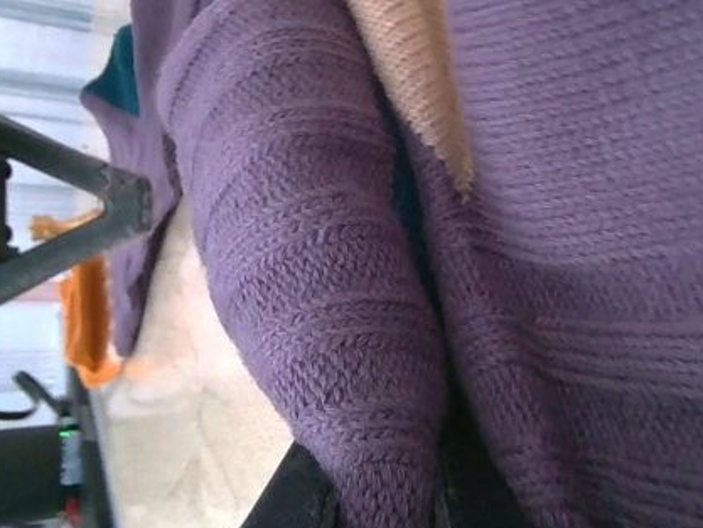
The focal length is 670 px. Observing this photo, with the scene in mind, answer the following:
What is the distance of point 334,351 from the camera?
2.91 inches

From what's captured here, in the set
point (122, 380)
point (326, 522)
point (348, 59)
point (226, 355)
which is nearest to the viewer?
point (326, 522)

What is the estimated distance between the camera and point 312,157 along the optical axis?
0.270ft

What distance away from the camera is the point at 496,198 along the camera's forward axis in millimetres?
81

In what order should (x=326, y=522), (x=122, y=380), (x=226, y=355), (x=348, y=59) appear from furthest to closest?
(x=122, y=380) > (x=226, y=355) > (x=348, y=59) > (x=326, y=522)

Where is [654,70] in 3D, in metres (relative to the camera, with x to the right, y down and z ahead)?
(0.031, -0.019, 0.064)

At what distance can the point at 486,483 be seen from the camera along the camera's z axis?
0.070m

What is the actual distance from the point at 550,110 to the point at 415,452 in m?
0.040

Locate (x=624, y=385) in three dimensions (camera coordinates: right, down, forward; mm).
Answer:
(30, 13, 73)

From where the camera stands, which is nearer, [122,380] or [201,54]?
[201,54]

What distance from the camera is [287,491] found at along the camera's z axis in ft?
0.227

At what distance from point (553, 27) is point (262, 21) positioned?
0.041 meters

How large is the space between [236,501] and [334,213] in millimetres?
148

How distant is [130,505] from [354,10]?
1.056 ft

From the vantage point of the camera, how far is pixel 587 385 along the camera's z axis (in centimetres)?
7.7

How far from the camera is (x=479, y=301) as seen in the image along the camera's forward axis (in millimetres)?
82

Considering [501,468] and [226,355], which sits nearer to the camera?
[501,468]

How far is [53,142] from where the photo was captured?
204 mm

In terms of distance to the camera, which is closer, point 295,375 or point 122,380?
point 295,375

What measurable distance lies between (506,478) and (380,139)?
4.5 cm

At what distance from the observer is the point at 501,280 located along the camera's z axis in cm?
8.3

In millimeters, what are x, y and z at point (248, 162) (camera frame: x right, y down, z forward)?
(-13, -13, 84)

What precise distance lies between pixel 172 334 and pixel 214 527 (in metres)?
0.086
